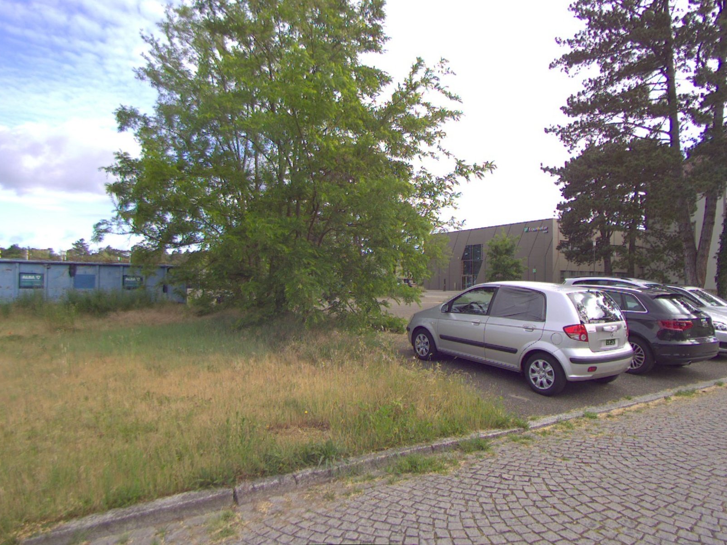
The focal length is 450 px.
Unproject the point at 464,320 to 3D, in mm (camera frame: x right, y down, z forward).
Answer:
(1640, 759, 7304)

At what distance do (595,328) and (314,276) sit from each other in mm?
4824

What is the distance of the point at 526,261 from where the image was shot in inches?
2563

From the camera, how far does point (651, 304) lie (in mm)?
7454

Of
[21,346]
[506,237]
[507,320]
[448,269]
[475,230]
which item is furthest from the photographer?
[448,269]

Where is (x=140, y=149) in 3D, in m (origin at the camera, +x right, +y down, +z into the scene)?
(-4.01, -2.12, 7.99)

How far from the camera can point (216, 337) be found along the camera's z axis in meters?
8.59

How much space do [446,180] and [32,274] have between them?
44.7ft

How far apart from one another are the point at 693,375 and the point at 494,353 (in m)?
3.50

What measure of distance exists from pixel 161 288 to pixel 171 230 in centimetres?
463

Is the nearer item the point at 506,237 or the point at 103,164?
the point at 103,164

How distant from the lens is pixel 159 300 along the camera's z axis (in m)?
14.0

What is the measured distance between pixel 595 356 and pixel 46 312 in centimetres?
1149

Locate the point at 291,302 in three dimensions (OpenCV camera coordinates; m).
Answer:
(-1.37, 0.55, 8.51)

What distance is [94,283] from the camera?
1555cm

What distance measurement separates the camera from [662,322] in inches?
285

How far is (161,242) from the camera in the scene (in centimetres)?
1316

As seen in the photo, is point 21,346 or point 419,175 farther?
point 419,175

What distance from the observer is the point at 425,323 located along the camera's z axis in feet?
26.2

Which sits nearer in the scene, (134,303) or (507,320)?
(507,320)

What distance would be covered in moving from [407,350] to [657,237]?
52647mm

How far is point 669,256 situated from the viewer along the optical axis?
4939 cm

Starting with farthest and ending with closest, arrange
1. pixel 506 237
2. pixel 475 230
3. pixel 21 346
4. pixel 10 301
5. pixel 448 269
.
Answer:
pixel 448 269
pixel 475 230
pixel 506 237
pixel 10 301
pixel 21 346
